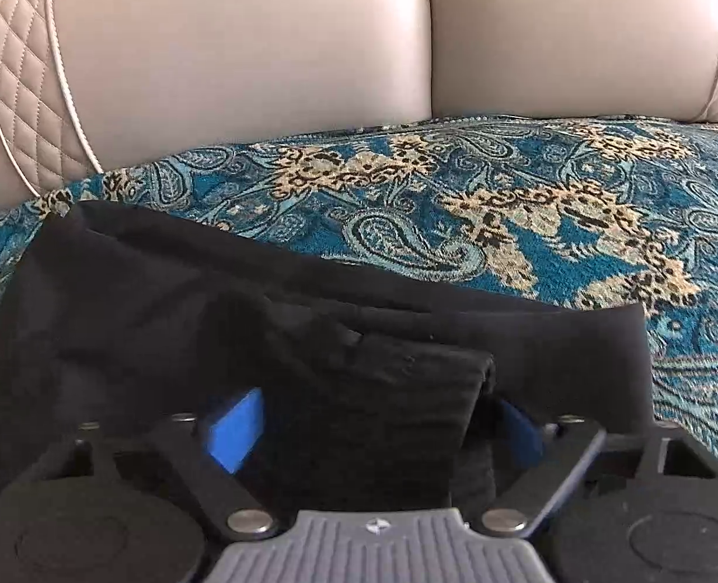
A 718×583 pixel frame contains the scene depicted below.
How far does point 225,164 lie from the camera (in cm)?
30.1

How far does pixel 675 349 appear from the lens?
168 mm

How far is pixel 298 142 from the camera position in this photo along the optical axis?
31.8cm

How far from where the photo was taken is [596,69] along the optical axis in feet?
1.027

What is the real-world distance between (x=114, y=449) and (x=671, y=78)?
485 mm

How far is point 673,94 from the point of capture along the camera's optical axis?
1.041ft

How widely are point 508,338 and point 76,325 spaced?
0.183 metres

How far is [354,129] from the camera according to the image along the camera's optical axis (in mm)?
335

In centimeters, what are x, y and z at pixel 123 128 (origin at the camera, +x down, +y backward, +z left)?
(-13.3, -30.3, 19.3)

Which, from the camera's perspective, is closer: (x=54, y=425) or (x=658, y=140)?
(x=54, y=425)

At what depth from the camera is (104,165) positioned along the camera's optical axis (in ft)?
1.053

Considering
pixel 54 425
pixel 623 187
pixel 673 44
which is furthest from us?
pixel 673 44

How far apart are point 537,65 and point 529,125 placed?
0.212 feet

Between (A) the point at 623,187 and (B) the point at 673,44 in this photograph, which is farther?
(B) the point at 673,44

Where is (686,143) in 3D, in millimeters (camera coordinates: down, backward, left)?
(-130, -284, -282)

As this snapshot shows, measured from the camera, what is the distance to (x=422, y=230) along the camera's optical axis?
230mm

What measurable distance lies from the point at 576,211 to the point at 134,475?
243mm

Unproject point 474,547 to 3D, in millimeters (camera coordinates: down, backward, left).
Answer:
(35, -50, -15)

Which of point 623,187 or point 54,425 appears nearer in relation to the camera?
point 54,425

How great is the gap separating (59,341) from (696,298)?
12.48 inches

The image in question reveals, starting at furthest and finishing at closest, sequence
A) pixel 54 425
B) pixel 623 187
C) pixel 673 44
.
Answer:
pixel 673 44
pixel 623 187
pixel 54 425

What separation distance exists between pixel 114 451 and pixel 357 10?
32.6 cm

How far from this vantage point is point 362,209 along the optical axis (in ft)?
0.811
